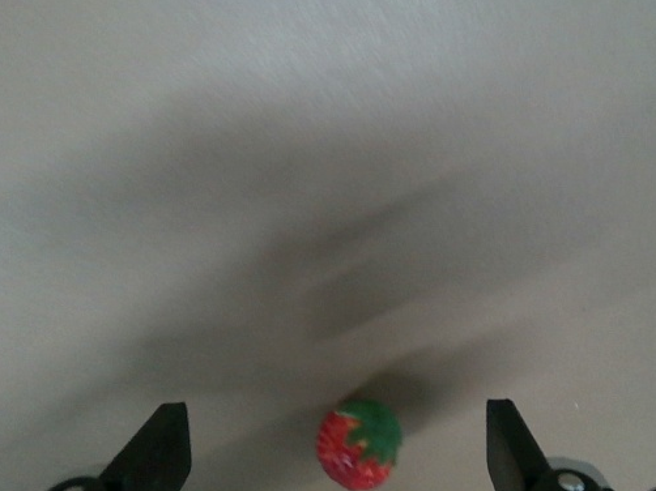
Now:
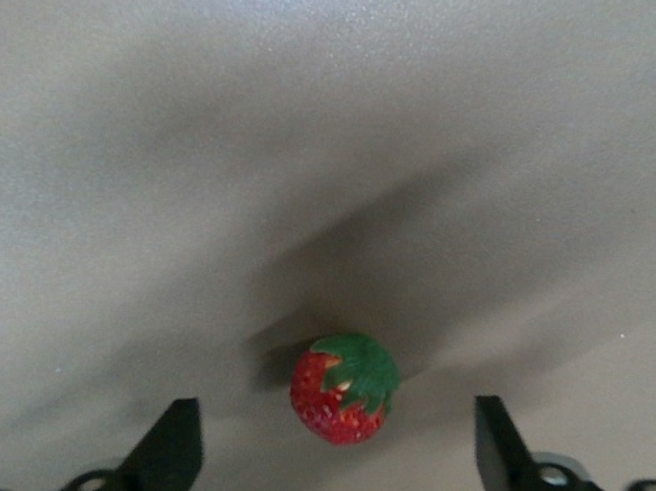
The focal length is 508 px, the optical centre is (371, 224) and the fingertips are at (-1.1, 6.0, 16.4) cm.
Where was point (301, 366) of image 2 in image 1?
[327, 425]
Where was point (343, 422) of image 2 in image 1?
[359, 471]
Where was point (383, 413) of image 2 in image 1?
[391, 464]
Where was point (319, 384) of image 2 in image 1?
[341, 440]
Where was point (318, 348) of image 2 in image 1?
[340, 411]
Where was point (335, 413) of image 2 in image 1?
[354, 464]
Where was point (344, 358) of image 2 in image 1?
[361, 421]
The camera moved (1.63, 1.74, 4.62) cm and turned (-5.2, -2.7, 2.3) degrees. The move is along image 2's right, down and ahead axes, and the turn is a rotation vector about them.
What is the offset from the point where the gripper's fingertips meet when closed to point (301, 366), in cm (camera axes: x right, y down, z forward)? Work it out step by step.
Same point in image 1: (327, 425)
Lens distortion: small
Corrected for the turn = (327, 425) rotated by (5.2, 2.7, -2.3) degrees = (359, 374)
Shift in x = 359 - 301 = 58 px
Pixels from centre = 359 - 371 = -12 px
Depth = (focal length × move right - pixels from centre × move ahead) / shift = (508 × 1.63 - (-12) × 4.62) / 58 = (828.04 - (-55.44)) / 58 = 883.48 / 58 = 15.2 cm
Right of the camera = (x - centre x) × depth / focal length = (301 - 371) × 15.2 / 508 = -2.1 cm
Down from the camera = (y - centre y) × depth / focal length = (366 - 224) × 15.2 / 508 = 4.2 cm
From the fingertips = (right, down, depth) - fingertips = (-2.1, 4.2, 15.2) - (-1.1, 6.0, 16.4) = (-1.0, -1.8, -1.2) cm
Would the fingertips close on that exact spot? no
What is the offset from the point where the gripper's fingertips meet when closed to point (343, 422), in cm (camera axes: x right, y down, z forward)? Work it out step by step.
Same point in image 1: (359, 471)
Lens distortion: small
Corrected for the turn = (359, 471) rotated by (5.2, 2.7, -2.3) degrees = (392, 416)
Shift in x = 392 - 343 = 49 px
Pixels from centre = 392 - 371 = 21 px
Depth = (focal length × move right - pixels from centre × move ahead) / shift = (508 × 1.63 - 21 × 4.62) / 49 = (828.04 - 97.02) / 49 = 731.02 / 49 = 14.9 cm
Right of the camera = (x - centre x) × depth / focal length = (343 - 371) × 14.9 / 508 = -0.8 cm
Down from the camera = (y - centre y) × depth / focal length = (422 - 224) × 14.9 / 508 = 5.8 cm
From the fingertips = (right, down, depth) - fingertips = (-0.8, 5.8, 14.9) - (-1.1, 6.0, 16.4) = (0.3, -0.2, -1.5) cm
Would the fingertips close on that exact spot? yes
